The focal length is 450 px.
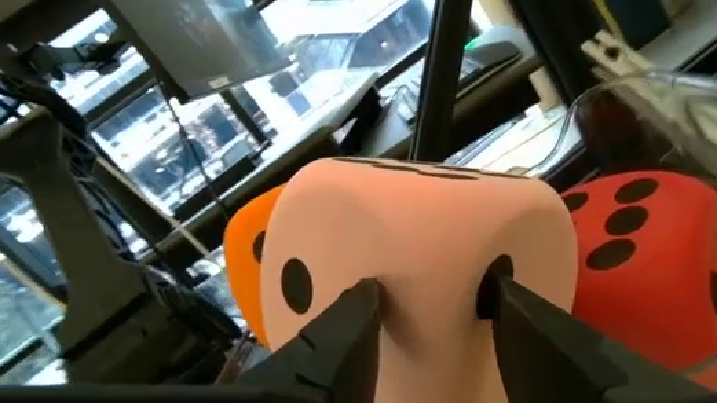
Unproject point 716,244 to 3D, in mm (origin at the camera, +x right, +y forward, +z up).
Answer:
(131, 152, -15)

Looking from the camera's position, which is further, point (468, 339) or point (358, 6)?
point (358, 6)

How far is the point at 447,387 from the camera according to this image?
0.106 metres

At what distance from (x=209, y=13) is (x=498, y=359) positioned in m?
0.879

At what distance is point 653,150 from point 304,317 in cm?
27.2

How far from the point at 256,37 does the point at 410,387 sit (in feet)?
3.330

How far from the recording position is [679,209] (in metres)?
0.157

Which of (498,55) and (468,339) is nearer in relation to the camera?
(468,339)

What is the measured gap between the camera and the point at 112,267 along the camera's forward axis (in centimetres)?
31.6

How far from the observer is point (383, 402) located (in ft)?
0.368

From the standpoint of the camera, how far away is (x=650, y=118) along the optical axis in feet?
0.913

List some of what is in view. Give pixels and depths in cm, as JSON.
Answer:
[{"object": "red die", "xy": [661, 266], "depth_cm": 14.3}, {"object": "orange die", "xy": [244, 237], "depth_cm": 22.3}]

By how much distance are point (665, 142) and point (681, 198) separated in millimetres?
144

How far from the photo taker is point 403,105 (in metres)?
0.819

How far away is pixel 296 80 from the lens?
3.085 m

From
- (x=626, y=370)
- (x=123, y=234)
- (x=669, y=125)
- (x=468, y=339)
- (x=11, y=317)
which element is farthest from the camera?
(x=11, y=317)

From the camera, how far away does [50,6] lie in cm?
260.3

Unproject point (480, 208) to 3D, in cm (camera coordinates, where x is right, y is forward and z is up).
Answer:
(2.9, 10.5, -0.2)
